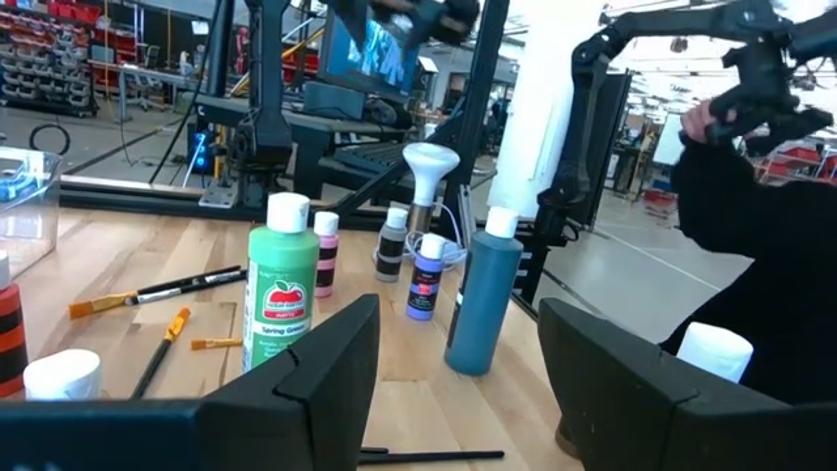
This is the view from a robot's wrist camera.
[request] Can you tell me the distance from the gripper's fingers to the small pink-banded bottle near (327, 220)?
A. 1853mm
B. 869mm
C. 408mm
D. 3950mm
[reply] C. 408mm
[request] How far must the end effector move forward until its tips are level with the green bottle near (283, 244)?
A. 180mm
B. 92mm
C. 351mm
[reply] A. 180mm
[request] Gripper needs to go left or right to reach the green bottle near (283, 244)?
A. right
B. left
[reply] B. left
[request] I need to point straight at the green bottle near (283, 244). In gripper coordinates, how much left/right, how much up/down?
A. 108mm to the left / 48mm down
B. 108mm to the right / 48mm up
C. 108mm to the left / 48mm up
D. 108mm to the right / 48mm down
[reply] A. 108mm to the left / 48mm down
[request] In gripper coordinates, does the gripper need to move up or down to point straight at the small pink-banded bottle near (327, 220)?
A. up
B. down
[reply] B. down
